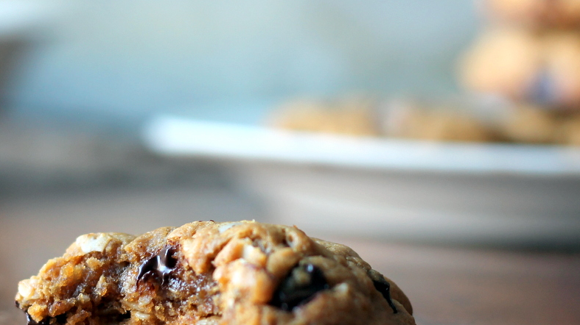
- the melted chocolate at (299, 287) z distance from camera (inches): 10
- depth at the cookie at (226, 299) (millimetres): 252
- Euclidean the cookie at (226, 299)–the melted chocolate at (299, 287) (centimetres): 1
